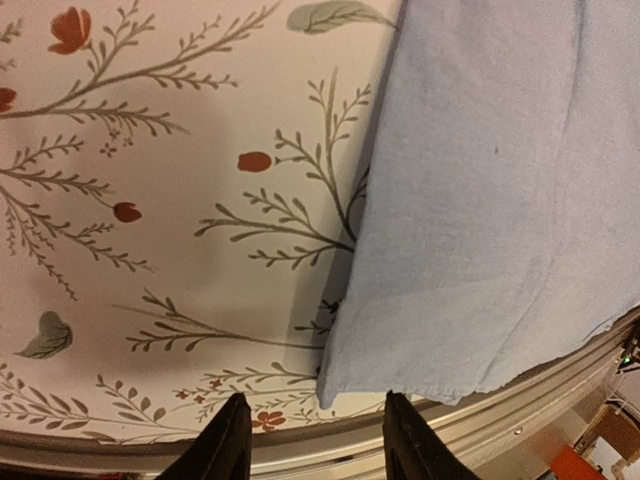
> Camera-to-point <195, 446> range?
about 0.063 m
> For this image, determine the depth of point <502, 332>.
about 0.155 m
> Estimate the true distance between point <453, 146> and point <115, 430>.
about 0.165 m
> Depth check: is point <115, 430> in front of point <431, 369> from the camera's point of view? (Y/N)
Y
